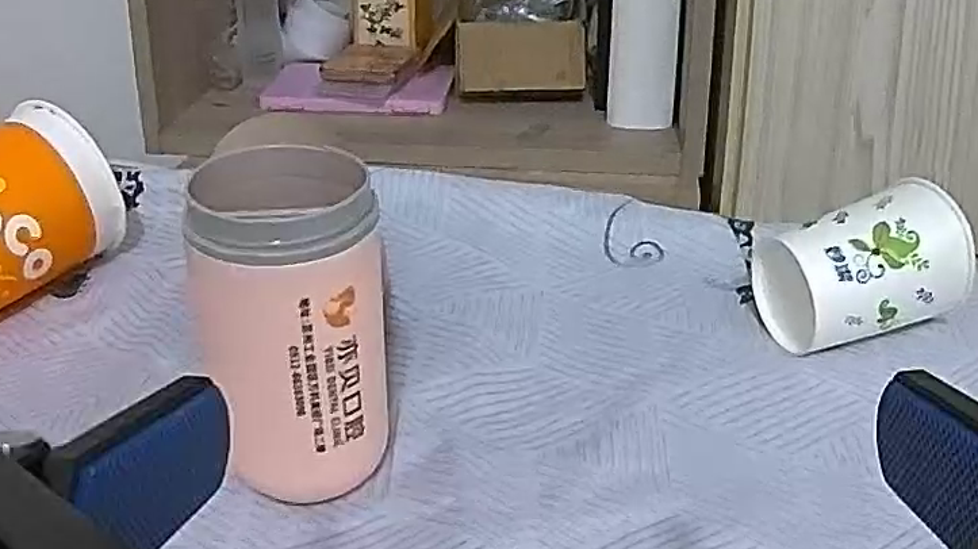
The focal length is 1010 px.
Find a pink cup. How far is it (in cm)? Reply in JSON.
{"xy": [279, 223], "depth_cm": 28.0}
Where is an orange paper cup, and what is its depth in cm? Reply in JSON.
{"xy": [23, 204], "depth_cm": 41.0}
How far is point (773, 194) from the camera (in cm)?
77.4
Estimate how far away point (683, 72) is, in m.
0.859
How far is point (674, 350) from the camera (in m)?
0.423
